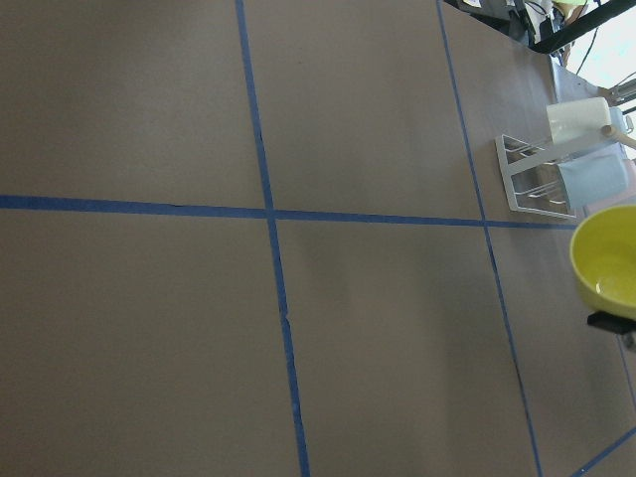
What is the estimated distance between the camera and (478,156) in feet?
2.460

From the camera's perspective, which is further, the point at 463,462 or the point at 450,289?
the point at 450,289

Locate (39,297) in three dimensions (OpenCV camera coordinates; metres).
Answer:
(-0.195, 0.039, 0.322)

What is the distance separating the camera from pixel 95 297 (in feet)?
1.130

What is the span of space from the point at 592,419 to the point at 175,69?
0.832 meters

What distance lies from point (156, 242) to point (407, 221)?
0.330 meters

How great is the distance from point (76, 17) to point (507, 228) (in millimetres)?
651

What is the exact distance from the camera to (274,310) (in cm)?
43.9

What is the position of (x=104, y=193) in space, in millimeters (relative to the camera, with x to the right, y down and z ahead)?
(-169, -38, 367)

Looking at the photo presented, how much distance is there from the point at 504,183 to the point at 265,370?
0.555 meters

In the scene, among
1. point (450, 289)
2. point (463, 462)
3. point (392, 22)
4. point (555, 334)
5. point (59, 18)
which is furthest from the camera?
point (555, 334)

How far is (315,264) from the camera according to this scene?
48.4cm

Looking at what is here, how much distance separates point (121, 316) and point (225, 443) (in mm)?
134

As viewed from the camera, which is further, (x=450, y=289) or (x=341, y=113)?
(x=450, y=289)

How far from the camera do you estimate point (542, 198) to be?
33.82 inches

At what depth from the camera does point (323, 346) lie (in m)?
0.465

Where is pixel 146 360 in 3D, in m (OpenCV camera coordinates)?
(-0.133, 0.092, 0.356)

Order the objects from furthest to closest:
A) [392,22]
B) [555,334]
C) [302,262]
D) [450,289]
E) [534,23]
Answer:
1. [534,23]
2. [555,334]
3. [392,22]
4. [450,289]
5. [302,262]

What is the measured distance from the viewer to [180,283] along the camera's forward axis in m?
0.387

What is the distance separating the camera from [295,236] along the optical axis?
1.560ft

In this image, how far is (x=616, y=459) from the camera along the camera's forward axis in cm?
79.9

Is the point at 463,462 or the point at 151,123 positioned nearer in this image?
the point at 151,123

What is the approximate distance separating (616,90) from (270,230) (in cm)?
124.1
